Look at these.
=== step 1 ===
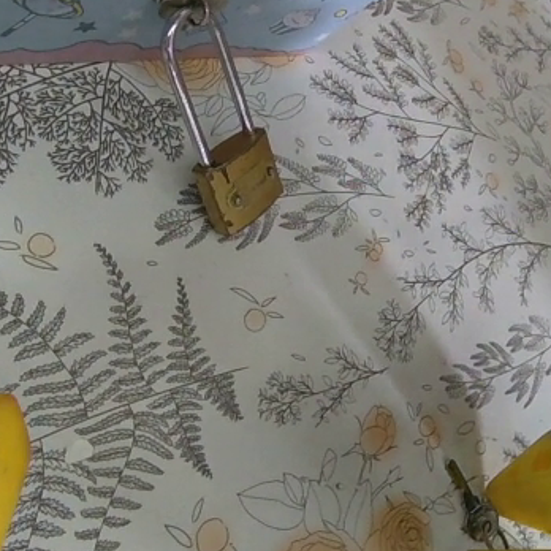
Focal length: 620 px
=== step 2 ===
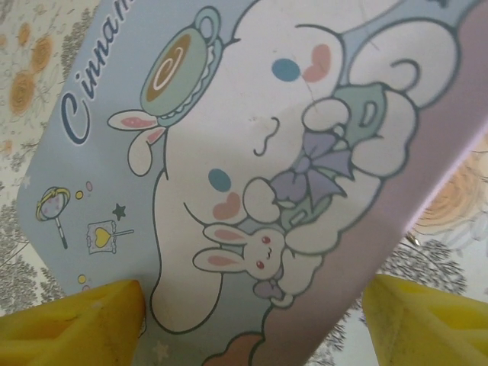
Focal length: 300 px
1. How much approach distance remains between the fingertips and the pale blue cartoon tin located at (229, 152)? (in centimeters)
0.7cm
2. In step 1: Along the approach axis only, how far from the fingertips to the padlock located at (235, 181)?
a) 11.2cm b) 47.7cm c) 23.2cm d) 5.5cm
a)
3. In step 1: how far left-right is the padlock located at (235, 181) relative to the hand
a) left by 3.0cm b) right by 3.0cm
a)
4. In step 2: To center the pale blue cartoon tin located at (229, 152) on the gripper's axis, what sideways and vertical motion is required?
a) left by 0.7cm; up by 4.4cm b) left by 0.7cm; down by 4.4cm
a)
